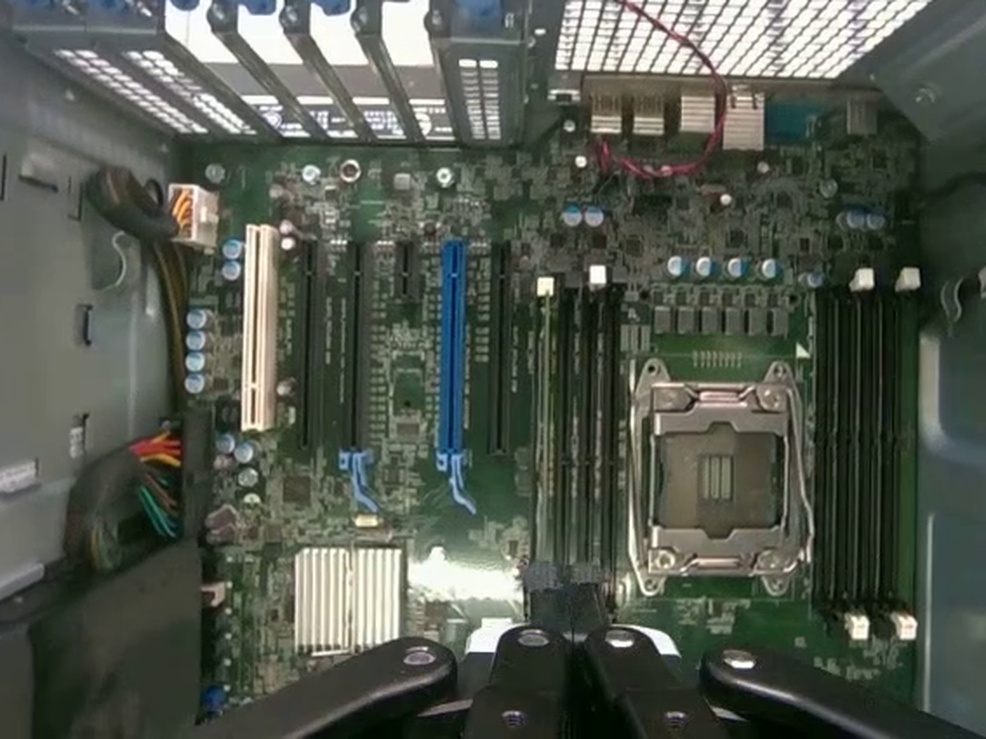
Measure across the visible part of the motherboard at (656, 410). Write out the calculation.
Actual size: about 30.4 cm
Edges: (215, 413), (913, 409)
Apparent size = sqrt((913 - 215)^2 + (413 - 409)^2) = 698 px
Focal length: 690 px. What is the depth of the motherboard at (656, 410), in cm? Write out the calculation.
Distance from the camera = focal length * actual size / apparent size = 690 * 30.4 / 698 = 30.1 cm
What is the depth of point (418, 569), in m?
0.296
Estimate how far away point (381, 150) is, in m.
0.300
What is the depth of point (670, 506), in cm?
29.7
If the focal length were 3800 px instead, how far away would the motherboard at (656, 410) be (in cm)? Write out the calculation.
Distance from the camera = focal length * actual size / apparent size = 3800 * 30.4 / 698 = 165.5 cm
